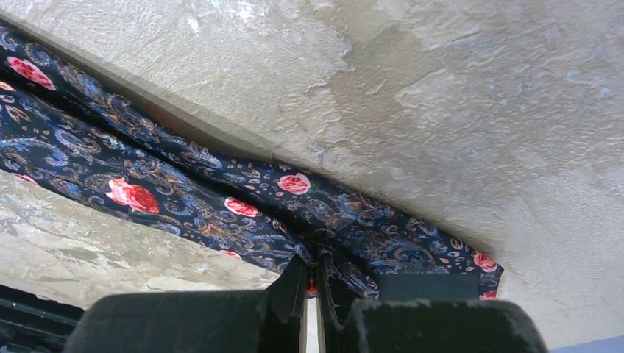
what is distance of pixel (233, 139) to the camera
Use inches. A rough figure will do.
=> ~4 inches.
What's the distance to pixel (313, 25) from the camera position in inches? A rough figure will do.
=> ~3 inches.
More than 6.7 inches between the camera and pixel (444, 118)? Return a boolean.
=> False
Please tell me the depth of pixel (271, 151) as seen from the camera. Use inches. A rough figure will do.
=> ~4 inches.
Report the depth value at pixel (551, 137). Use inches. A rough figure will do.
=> ~4 inches.
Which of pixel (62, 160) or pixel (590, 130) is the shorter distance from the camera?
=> Pixel (590, 130).
